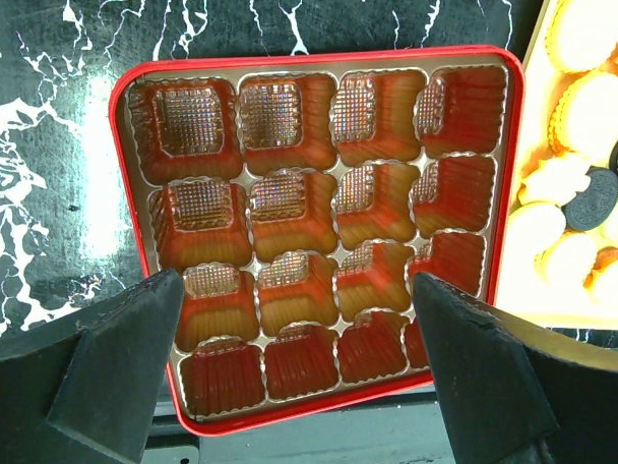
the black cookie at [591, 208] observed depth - 275 millimetres
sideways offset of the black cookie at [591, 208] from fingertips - Right 203 millimetres
